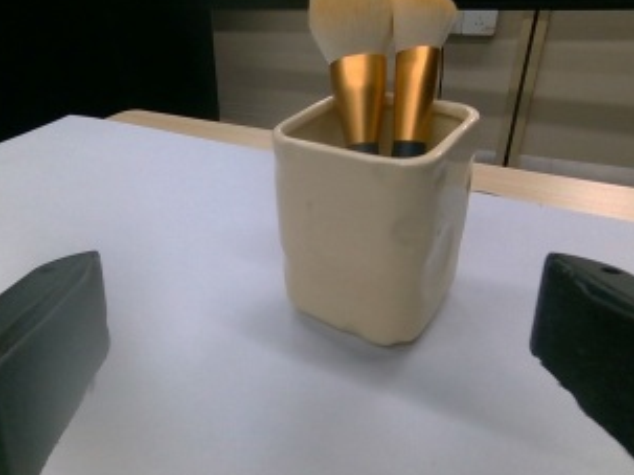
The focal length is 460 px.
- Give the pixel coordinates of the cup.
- (373, 229)
